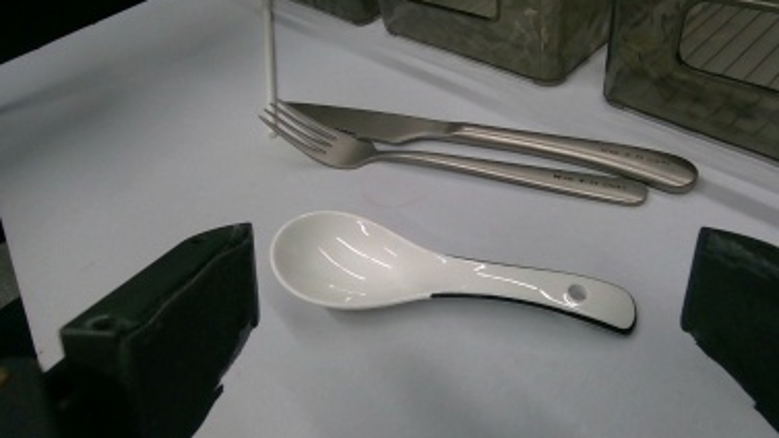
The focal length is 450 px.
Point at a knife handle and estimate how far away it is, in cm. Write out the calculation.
Location: (653, 168)
Edge pixels: (456, 124), (694, 179)
Span in the image = √((694 − 456)² + (179 − 124)²) = 244 px
True span ≈ 10.9 cm
Distance = focal length × true span / span in the image = 450 × 10.9 / 244 = 20.1 cm
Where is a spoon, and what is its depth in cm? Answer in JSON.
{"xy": [348, 265], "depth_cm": 18.1}
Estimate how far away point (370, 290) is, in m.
0.178
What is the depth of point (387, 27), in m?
0.322
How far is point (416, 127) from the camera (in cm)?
24.0
